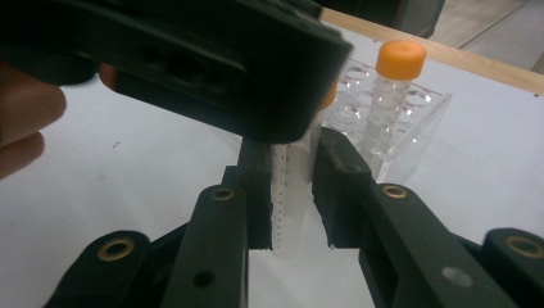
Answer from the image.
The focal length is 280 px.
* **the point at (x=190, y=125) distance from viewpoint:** 28.6 centimetres
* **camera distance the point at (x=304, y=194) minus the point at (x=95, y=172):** -14.4 centimetres
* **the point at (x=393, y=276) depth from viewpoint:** 6.8 centimetres
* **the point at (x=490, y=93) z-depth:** 30.8 centimetres
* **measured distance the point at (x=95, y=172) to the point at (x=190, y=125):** 9.5 centimetres
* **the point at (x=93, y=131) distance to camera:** 28.1 centimetres
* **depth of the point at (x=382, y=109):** 14.6 centimetres
